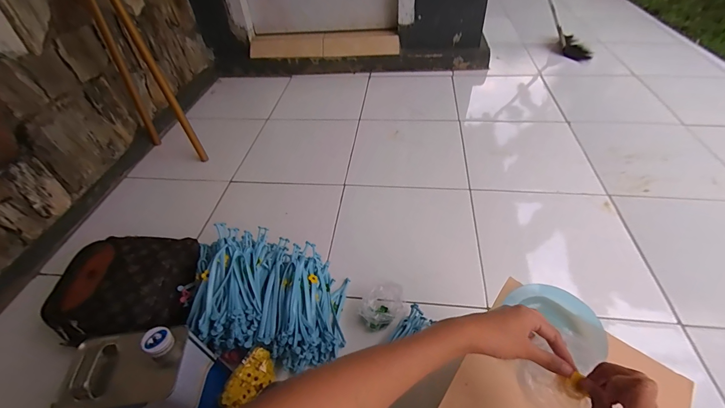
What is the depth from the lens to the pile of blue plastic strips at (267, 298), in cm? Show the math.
Edge pixels: (191, 298), (345, 341)
Physical size across the line of sight ~ 35.0 cm
Size in pixels = sqrt((345 - 191)**2 + (341 - 298)**2) = 160 px
Focal length ~ 330 px
Distance from the camera = focal length * physical size / size in pixels = 330 * 35.0 / 160 = 72.2 cm
